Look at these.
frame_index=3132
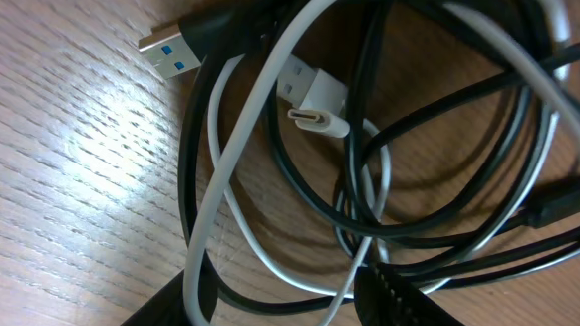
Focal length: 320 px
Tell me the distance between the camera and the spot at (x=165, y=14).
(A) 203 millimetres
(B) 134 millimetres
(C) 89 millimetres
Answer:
(C)
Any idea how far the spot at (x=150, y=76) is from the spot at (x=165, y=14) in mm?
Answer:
18 millimetres
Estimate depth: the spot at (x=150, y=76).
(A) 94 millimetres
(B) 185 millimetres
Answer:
(A)
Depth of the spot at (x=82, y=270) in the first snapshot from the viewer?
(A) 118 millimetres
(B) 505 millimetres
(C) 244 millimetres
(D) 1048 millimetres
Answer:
(A)
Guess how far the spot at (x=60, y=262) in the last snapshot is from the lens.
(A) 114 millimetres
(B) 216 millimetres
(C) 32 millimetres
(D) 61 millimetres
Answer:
(A)
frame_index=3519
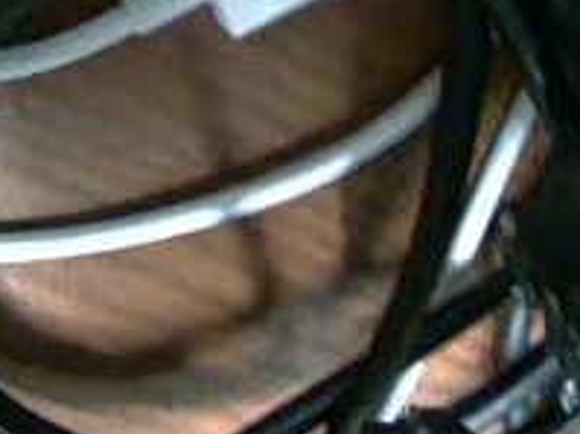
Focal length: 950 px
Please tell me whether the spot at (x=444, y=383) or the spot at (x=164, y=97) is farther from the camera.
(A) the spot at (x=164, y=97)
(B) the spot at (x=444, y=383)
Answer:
(B)
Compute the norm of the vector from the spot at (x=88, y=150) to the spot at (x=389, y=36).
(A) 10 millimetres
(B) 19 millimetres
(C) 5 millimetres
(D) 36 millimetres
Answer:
(D)
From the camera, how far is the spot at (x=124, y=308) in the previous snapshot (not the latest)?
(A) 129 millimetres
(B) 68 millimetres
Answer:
(A)
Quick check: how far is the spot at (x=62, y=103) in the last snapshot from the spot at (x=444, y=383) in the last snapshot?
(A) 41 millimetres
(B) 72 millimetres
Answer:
(B)
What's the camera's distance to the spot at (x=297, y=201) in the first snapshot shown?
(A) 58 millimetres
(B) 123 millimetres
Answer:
(B)
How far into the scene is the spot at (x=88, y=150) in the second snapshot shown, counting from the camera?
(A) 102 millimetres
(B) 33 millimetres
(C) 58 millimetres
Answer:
(A)
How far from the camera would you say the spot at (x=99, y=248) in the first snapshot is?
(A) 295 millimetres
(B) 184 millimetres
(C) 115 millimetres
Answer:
(C)
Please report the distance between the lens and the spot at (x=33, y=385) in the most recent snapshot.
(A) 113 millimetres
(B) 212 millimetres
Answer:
(A)
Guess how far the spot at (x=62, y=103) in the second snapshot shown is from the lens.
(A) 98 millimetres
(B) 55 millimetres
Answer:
(A)
